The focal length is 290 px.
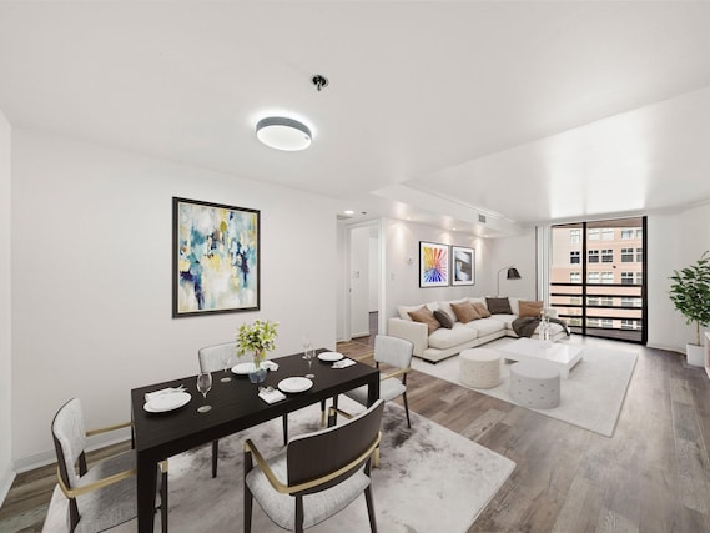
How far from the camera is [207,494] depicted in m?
1.89

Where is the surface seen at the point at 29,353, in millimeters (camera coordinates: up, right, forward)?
(-639, -2371, 2241)

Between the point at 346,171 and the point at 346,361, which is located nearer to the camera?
the point at 346,361

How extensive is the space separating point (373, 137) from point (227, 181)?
1698mm

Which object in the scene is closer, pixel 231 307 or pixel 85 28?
pixel 85 28

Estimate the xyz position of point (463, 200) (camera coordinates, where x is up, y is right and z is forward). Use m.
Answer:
(1.17, 1.94, 5.02)

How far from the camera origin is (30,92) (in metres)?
1.81

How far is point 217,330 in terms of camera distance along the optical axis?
303 centimetres

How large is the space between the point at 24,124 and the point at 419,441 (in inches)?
150

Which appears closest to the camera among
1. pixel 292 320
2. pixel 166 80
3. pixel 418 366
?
pixel 166 80

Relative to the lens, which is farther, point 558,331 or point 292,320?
point 558,331

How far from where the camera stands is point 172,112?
6.56ft

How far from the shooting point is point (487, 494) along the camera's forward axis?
1.81m

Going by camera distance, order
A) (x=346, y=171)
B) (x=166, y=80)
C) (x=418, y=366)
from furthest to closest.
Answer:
(x=418, y=366)
(x=346, y=171)
(x=166, y=80)

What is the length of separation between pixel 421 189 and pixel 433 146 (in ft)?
6.89

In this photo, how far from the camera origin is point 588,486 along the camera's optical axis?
1.86 m

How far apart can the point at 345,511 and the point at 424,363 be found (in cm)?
286

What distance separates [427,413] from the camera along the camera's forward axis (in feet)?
9.42

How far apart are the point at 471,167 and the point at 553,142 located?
93 cm

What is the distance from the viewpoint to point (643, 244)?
5409 mm

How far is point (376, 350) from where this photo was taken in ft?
9.64

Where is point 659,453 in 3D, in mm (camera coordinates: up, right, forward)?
(-1486, 2423, 2164)

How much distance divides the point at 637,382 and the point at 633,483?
250 cm
